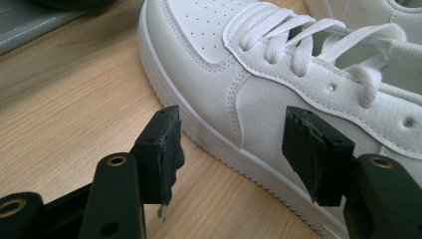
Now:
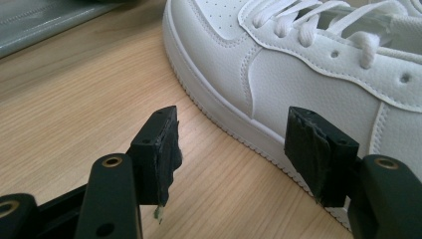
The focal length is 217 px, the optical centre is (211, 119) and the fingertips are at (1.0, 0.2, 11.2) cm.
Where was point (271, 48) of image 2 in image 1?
[261, 75]
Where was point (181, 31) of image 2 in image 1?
[159, 49]
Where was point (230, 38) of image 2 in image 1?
[214, 61]
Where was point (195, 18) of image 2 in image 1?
[174, 35]
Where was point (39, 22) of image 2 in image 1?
out of view
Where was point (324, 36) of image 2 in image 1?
[320, 65]
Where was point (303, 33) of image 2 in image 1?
[296, 61]
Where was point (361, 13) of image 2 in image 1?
[359, 38]
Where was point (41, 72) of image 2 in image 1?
out of view
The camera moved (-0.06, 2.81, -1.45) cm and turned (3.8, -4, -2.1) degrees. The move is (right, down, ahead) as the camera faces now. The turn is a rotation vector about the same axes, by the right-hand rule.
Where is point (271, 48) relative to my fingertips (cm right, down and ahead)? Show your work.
In image 1: (261, 75)
Lens distortion: small
Without the rotation = (261, 75) rotated by (-3.8, 4, 2.1) degrees = (278, 91)
Disparity in y = 91 - 48 = 43 px
Pixels from centre = 91 - 119 = -28 px
Depth = (focal length * move down - pixels from centre * move ahead) / disparity = (217 * 2.81 - (-28) * (-1.45)) / 43 = (609.77 - 40.6) / 43 = 569.17 / 43 = 13.2 cm
Right of the camera = (x - centre x) * depth / focal length = (271 - 211) * 13.2 / 217 = 3.6 cm
Down from the camera = (y - centre y) * depth / focal length = (48 - 119) * 13.2 / 217 = -4.3 cm
From the fingertips = (right, down, depth) - fingertips = (3.6, -4.3, 13.2) - (1.0, 0.2, 11.2) = (2.6, -4.5, 2.0) cm
Between the fingers? no
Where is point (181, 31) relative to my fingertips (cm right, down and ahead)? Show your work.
In image 1: (159, 49)
Lens distortion: small
Without the rotation = (159, 49) rotated by (-3.8, 4, 2.1) degrees = (178, 64)
Disparity in y = 64 - 31 = 33 px
Pixels from centre = 64 - 119 = -55 px
Depth = (focal length * move down - pixels from centre * move ahead) / disparity = (217 * 2.81 - (-55) * (-1.45)) / 33 = (609.77 - 79.75) / 33 = 530.02 / 33 = 16.1 cm
Right of the camera = (x - centre x) * depth / focal length = (181 - 211) * 16.1 / 217 = -2.2 cm
Down from the camera = (y - centre y) * depth / focal length = (31 - 119) * 16.1 / 217 = -6.5 cm
From the fingertips = (right, down, depth) - fingertips = (-2.2, -6.5, 16.1) - (1.0, 0.2, 11.2) = (-3.2, -6.7, 4.9) cm
Between the fingers? no
